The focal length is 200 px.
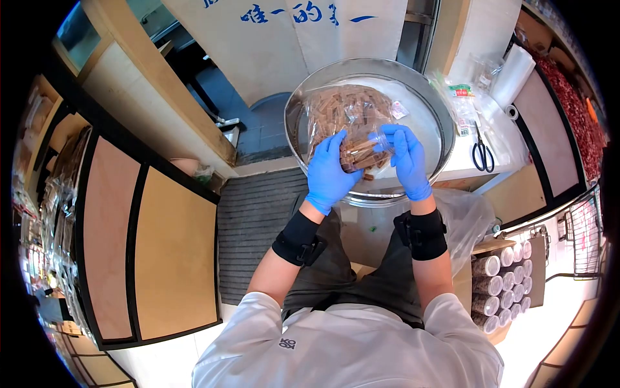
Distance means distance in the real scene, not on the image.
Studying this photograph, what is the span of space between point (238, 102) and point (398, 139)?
1365 mm

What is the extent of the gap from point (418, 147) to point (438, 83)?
320mm

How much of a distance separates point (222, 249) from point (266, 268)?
2.730 feet

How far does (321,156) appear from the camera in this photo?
0.374m

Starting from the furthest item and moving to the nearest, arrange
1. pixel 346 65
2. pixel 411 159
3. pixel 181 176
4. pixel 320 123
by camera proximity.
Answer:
1. pixel 181 176
2. pixel 346 65
3. pixel 320 123
4. pixel 411 159

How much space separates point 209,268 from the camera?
917mm

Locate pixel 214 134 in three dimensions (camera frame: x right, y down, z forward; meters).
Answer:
(-0.498, -0.291, 0.873)

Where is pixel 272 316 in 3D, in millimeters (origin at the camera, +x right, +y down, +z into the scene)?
(-72, 216, 290)

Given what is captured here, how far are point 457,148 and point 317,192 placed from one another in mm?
441

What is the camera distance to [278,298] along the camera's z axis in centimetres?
34.9

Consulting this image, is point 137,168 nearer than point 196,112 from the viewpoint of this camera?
Yes

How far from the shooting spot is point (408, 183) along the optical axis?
0.318 m

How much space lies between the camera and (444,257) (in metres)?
0.327

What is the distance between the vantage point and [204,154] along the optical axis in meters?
0.908

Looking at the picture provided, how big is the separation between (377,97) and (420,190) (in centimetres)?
27.2

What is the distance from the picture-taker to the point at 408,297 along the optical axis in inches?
16.56

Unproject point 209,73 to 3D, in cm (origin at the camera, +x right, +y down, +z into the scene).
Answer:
(-100.2, -114.8, 146.1)

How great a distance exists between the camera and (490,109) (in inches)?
17.40

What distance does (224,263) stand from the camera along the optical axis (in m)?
1.020

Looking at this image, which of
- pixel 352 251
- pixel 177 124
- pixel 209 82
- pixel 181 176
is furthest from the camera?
pixel 209 82

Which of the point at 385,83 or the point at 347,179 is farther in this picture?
the point at 385,83

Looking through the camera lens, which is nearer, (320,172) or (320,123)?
(320,172)

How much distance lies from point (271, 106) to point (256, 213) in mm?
680
